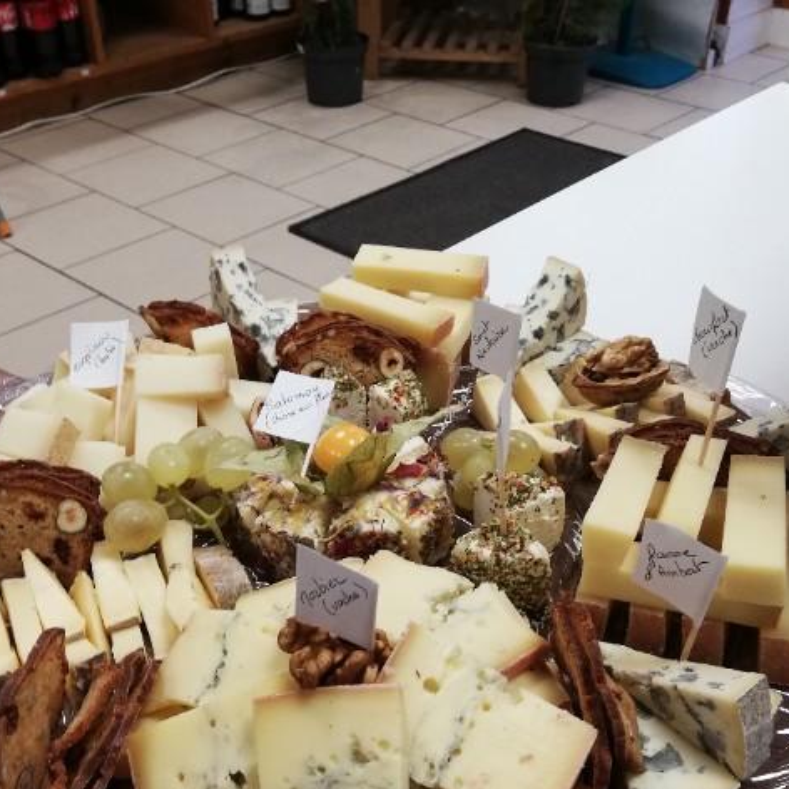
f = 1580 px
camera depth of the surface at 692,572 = 64.6cm
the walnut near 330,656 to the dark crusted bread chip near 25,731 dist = 12.8cm
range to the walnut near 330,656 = 62.5cm
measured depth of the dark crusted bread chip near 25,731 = 63.8cm
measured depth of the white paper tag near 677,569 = 65.1cm
